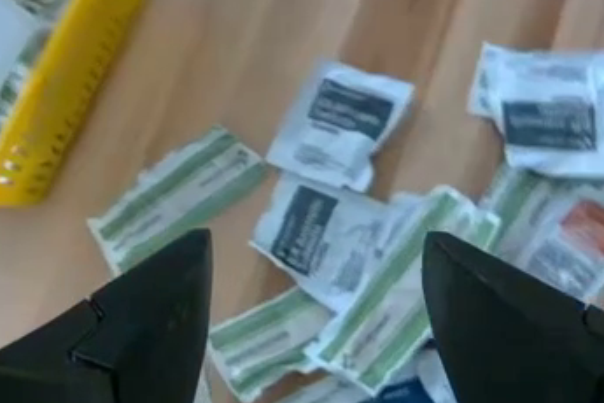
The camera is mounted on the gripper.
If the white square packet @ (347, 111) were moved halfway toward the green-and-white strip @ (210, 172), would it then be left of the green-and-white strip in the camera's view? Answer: no
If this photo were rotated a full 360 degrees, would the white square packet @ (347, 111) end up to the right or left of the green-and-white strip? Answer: right
